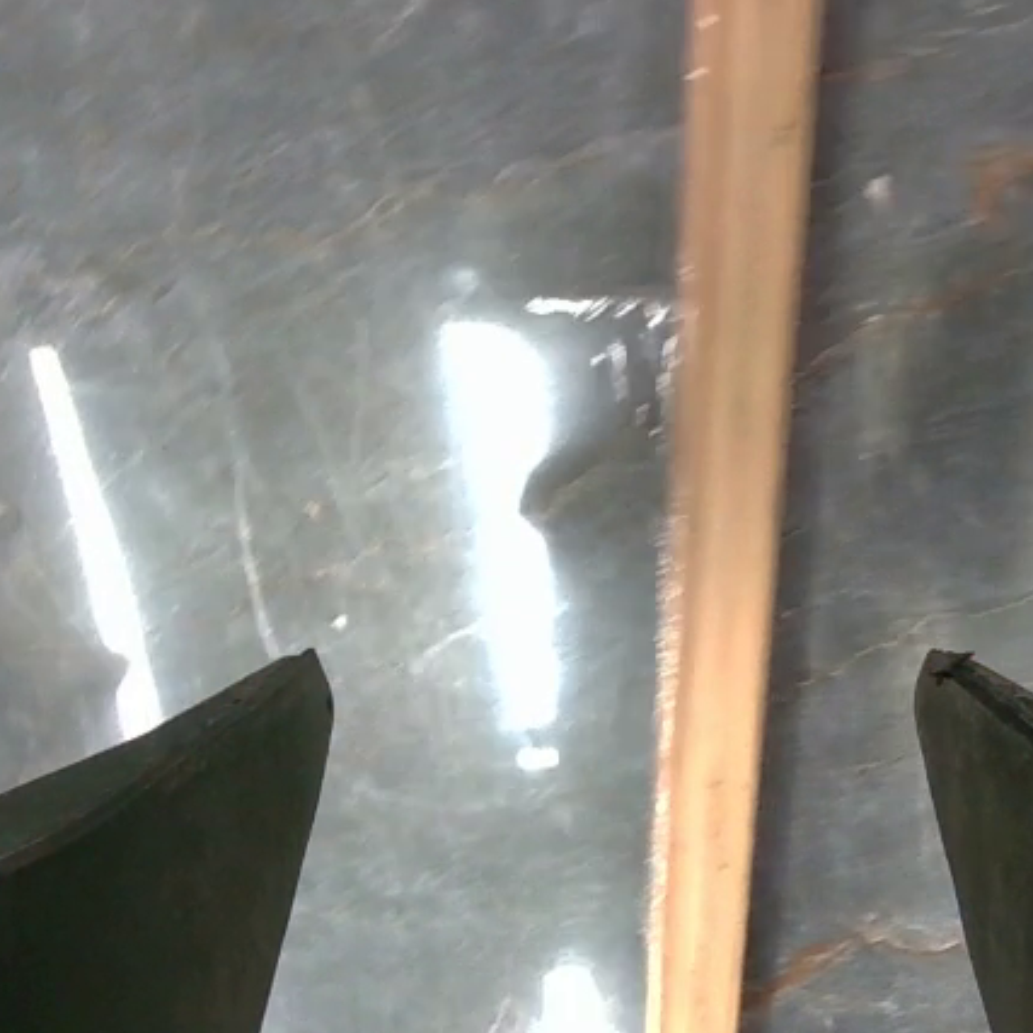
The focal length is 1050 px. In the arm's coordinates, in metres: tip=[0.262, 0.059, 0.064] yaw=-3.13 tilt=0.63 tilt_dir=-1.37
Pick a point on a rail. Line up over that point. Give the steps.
Rail: at (731, 460)
Going straight down, the gripper lands at: (663, 568)
Error right in the image ≈ 0.013 m
Error up in the image ≈ 0.025 m
Image right, in the arm's axes = (cos(yaw), sin(yaw)) = (cos(-3.13), sin(-3.13)) = (-1.000, -0.012)
Image up, in the arm's axes = (-sin(yaw), cos(yaw)) = (0.012, -1.000)
Move = error right × image right + error up × image up = 0.013 × (-1.000, -0.012) + 0.025 × (0.012, -1.000) = (-0.013, -0.025) m
Goal = tip + move = (0.262, 0.059) + (-0.013, -0.025) = (0.249, 0.034) m
Length of the move = √((-0.013)² + (-0.025)²) = 0.028 m
Lined up already (within 0.02 m)? 0.028 ≥ 0.02, so no
